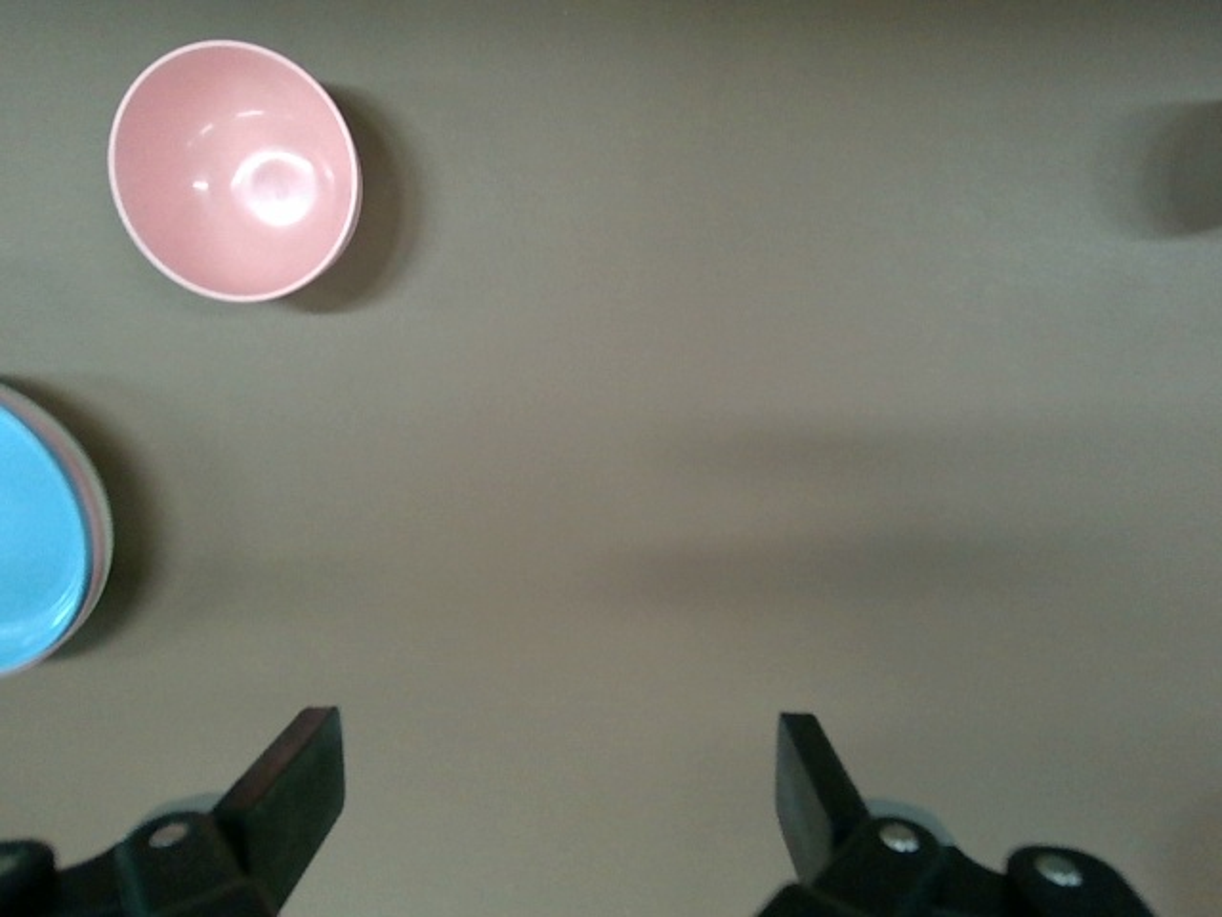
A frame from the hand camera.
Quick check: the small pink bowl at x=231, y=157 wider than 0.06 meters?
yep
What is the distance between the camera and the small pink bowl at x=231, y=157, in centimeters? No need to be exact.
The small pink bowl at x=231, y=157 sits about 44 centimeters away.
